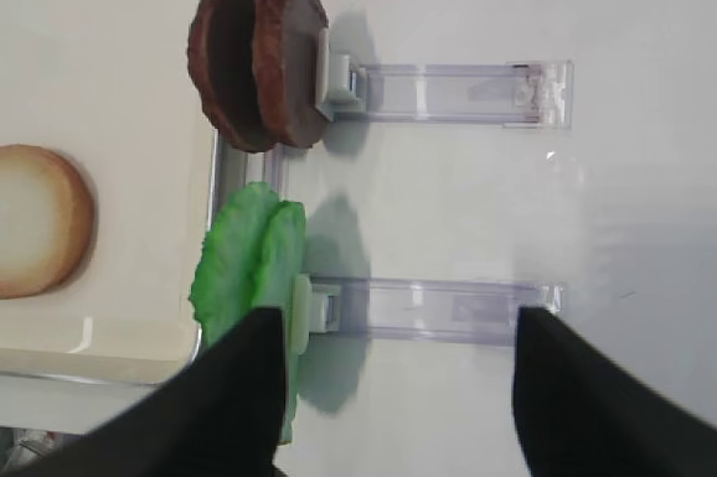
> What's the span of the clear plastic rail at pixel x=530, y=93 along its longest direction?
Approximately 0.115 m.
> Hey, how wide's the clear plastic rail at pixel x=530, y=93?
Approximately 0.033 m.
